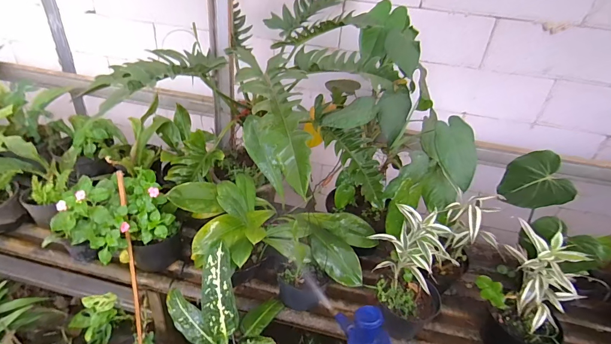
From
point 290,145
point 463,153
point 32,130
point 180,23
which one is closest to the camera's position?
point 290,145

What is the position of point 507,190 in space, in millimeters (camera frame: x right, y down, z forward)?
(642, 60, 1062)

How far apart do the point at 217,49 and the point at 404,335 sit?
3.646 ft

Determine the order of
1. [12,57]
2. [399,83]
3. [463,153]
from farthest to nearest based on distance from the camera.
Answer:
[12,57] → [399,83] → [463,153]

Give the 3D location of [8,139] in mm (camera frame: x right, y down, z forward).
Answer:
(-965, -104, 1082)

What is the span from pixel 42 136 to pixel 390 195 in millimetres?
1304

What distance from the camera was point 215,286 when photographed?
79.8 centimetres

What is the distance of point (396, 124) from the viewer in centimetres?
102.4

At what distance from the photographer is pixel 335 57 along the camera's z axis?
100.9cm

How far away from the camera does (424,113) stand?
1.080 metres

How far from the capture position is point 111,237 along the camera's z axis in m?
0.874

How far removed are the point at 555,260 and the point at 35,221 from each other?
154.9 centimetres

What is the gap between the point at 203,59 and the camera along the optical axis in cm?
100.5

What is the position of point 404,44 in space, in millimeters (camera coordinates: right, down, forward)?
(312, -403, 1051)

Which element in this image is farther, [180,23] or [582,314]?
[180,23]

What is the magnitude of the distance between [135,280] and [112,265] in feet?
0.440

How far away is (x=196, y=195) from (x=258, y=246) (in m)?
0.238

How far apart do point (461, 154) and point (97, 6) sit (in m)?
1.779

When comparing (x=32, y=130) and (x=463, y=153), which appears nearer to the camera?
(x=463, y=153)

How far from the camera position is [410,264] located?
2.852 feet

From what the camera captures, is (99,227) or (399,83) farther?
(399,83)

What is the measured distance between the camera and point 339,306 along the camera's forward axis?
1034 mm

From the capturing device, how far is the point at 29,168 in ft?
3.581
